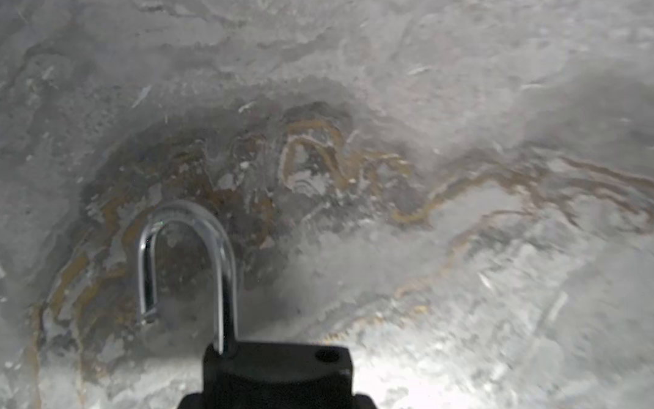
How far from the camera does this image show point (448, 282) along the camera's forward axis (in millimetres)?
130

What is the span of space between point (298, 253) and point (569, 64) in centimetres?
9.5

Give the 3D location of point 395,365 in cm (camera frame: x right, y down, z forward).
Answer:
(2.0, 4.6, 13.0)

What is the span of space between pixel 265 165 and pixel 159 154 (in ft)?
0.10

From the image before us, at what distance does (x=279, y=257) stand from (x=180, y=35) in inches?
2.53

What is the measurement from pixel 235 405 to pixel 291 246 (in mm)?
46

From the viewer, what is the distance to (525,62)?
0.13 m

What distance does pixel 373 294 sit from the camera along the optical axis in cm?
12.6

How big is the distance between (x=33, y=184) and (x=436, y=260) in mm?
117

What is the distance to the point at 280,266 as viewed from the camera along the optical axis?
120 millimetres

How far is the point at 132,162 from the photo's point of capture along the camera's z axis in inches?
4.28

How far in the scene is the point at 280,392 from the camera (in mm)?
83

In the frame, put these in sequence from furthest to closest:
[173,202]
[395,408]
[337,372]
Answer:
[395,408]
[173,202]
[337,372]

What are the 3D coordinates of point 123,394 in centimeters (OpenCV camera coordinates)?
(-6.0, 5.2, 11.6)

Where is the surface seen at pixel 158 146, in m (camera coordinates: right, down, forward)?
(-0.047, -0.015, 0.109)

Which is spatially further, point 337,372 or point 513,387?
point 513,387

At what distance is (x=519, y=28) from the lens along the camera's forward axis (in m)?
0.12

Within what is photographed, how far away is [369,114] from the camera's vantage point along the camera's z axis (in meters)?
0.12

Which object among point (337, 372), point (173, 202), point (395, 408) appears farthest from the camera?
point (395, 408)

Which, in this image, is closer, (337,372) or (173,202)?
(337,372)

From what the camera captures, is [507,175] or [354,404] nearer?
[354,404]

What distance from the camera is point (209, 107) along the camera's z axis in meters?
0.11

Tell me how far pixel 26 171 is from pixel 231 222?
57 mm
